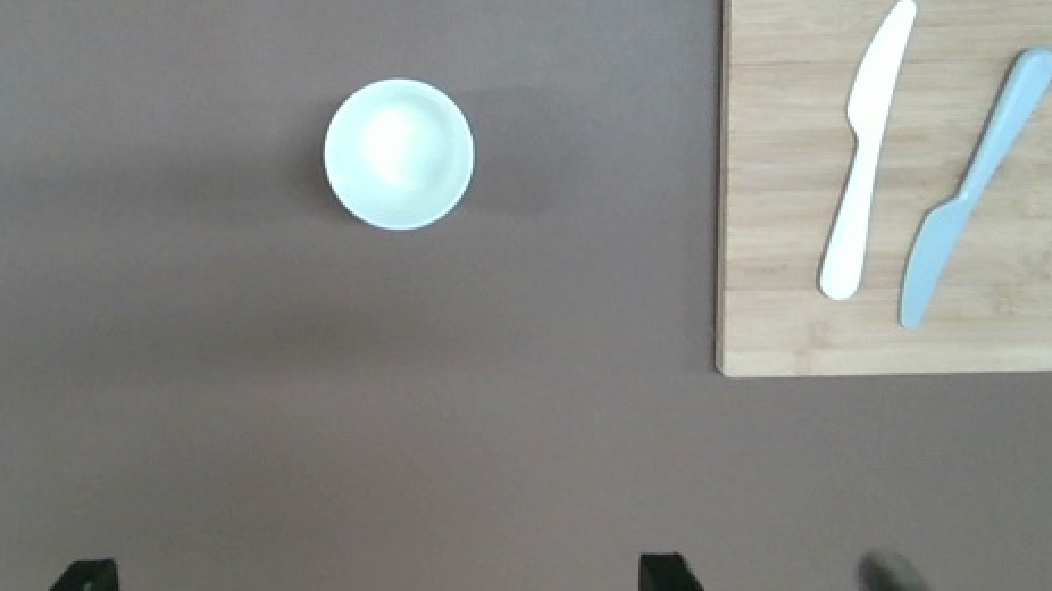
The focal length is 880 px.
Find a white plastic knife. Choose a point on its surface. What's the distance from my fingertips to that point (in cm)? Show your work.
Where the fingertips would meet: at (379, 569), depth: about 16.4 cm
White plastic knife: at (869, 107), depth: about 49.8 cm
Ahead = object depth - fingertip depth = 49.8 - 16.4 = 33.4 cm
Right of the fingertips: about 25.7 cm
Down from the fingertips: about -14.0 cm
Total distance = sqrt(ahead^2 + right^2 + down^2) = sqrt(33.4^2 + 25.7^2 + (-14.0)^2) = 44.4 cm
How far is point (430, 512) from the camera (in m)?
0.561
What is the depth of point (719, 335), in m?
0.534
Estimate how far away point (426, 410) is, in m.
0.550
